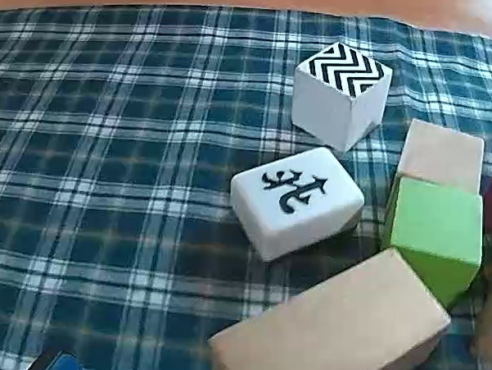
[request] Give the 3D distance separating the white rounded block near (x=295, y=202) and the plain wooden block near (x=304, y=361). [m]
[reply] roughly 0.061 metres
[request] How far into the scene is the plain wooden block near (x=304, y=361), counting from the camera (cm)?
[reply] roughly 12.2 centimetres
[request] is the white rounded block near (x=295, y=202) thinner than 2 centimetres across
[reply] no
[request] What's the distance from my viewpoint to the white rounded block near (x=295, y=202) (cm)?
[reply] roughly 16.9 centimetres
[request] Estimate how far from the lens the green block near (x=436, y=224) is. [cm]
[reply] roughly 15.4 centimetres
